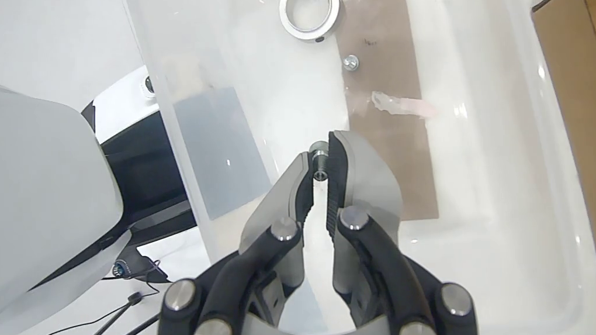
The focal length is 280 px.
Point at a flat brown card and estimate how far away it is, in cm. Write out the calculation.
Location: (391, 30)
Endpoints: (344, 92), (419, 80)
Size in pixels = √((419 − 344)² + (92 − 80)²) = 76 px
Actual size ≈ 5.9 cm
Depth = focal length × actual size ÷ size in pixels = 280 × 5.9 ÷ 76 = 21.7 cm
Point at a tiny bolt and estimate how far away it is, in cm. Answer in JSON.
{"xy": [350, 61], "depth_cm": 22.1}
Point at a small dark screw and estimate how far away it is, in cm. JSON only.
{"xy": [320, 160], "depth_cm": 12.8}
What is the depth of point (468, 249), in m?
0.230
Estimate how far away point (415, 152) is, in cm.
22.9
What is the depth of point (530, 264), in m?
0.219
